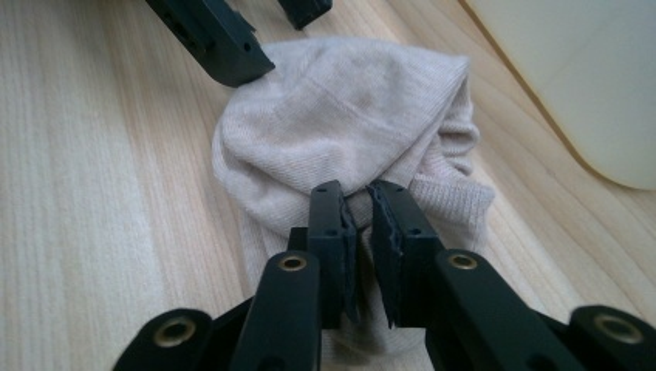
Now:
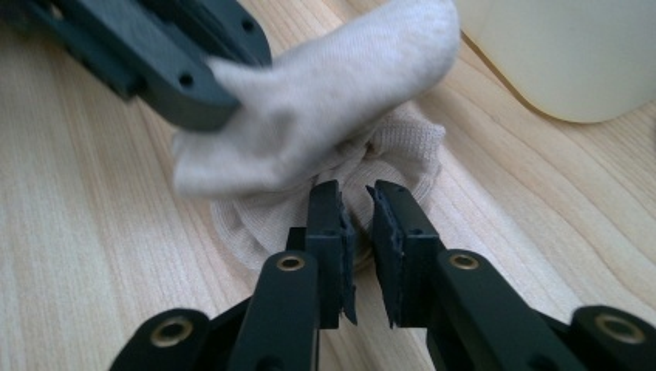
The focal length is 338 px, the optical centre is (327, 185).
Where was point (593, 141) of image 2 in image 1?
[641, 207]
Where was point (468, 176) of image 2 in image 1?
[524, 227]
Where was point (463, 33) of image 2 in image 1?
[523, 81]
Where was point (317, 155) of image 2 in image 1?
moved
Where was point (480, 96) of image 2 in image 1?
[537, 147]
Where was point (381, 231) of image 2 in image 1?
on the gripper
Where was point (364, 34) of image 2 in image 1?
moved
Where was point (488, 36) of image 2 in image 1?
[553, 91]
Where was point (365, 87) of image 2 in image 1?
moved
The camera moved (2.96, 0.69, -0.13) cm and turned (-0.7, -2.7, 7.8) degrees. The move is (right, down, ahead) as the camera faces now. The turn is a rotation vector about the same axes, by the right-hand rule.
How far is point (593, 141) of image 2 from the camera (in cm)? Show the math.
In image 1: (641, 207)
Lens distortion: small
With the camera's turn undone = (641, 207) rotated by (0.7, 2.7, -7.8) degrees = (672, 158)
Disparity in x = 672 - 593 = 79 px
Pixels from centre = 672 - 327 = 345 px
Depth = (focal length * move right - pixels from centre * move ahead) / disparity = (338 * 2.96 - 345 * (-0.13)) / 79 = (1000.48 - (-44.85)) / 79 = 1045.33 / 79 = 13.2 cm
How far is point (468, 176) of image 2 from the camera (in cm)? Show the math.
In image 1: (524, 227)
Lens distortion: small
With the camera's turn undone = (524, 227) rotated by (0.7, 2.7, -7.8) degrees = (549, 195)
Disparity in x = 549 - 468 = 81 px
Pixels from centre = 549 - 327 = 222 px
Depth = (focal length * move right - pixels from centre * move ahead) / disparity = (338 * 2.96 - 222 * (-0.13)) / 81 = (1000.48 - (-28.86)) / 81 = 1029.34 / 81 = 12.7 cm
